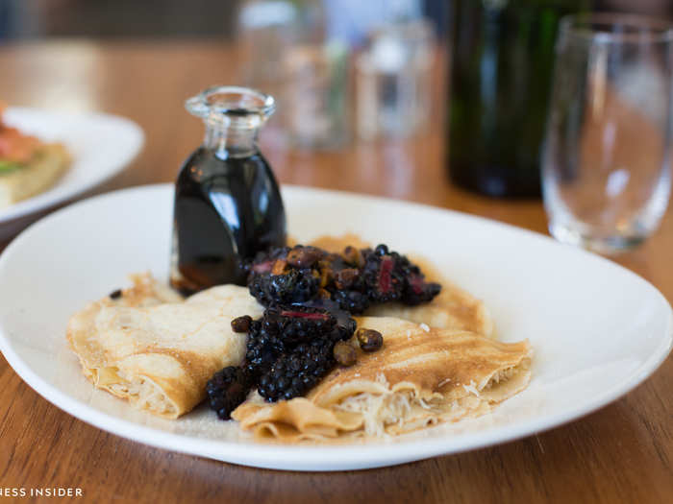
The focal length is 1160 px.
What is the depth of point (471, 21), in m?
0.664
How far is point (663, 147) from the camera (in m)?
0.599
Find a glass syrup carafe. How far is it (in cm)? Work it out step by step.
Position in the image: (224, 192)
Opposite edges: (211, 286), (239, 88)
Apparent size = √((239 − 211)² + (286 − 88)²) = 200 px
Real size ≈ 8.8 cm
Depth = focal length × real size / apparent size = 1160 × 8.8 / 200 = 51.0 cm
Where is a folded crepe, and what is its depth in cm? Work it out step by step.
Position in the image: (399, 386)
Opposite edges: (240, 423), (529, 354)
Apparent size = √((529 − 240)² + (423 − 354)²) = 297 px
Real size ≈ 10.8 cm
Depth = focal length × real size / apparent size = 1160 × 10.8 / 297 = 42.2 cm
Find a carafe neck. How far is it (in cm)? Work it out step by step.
Position in the image: (230, 139)
Opposite edges: (206, 134), (256, 144)
Apparent size = √((256 − 206)² + (144 − 134)²) = 51 px
Real size ≈ 2.2 cm
Depth = focal length × real size / apparent size = 1160 × 2.2 / 51 = 50.0 cm
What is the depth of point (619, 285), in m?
0.489
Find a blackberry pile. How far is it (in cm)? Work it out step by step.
Position in the image: (311, 316)
Opposite edges: (209, 395), (395, 252)
Apparent size = √((395 − 209)² + (395 − 252)²) = 235 px
Real size ≈ 9.0 cm
Depth = focal length × real size / apparent size = 1160 × 9.0 / 235 = 44.4 cm
